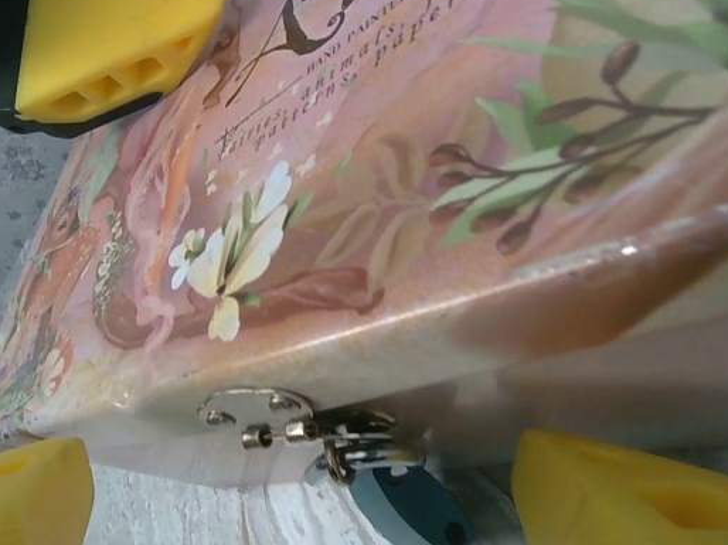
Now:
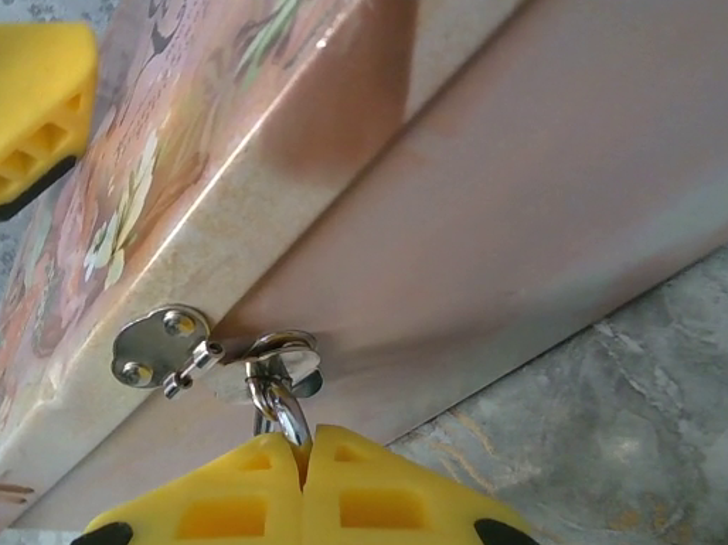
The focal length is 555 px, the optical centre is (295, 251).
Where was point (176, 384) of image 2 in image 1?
moved
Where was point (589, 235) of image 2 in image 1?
out of view
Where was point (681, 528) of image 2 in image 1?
out of view
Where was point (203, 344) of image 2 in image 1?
moved
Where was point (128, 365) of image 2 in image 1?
moved
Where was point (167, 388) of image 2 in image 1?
moved
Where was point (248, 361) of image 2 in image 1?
moved
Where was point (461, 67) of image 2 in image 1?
moved
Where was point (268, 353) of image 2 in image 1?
moved
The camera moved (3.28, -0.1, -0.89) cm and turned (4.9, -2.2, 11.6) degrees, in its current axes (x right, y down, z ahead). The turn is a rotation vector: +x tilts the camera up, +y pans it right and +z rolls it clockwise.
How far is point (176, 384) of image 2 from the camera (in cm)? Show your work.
Match in image 1: it moved, so can't triangulate
Depth by eye ≈ 9.3 cm
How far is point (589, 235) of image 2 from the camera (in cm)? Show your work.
Match in image 1: out of view, so can't triangulate
Depth by eye ≈ 8.9 cm
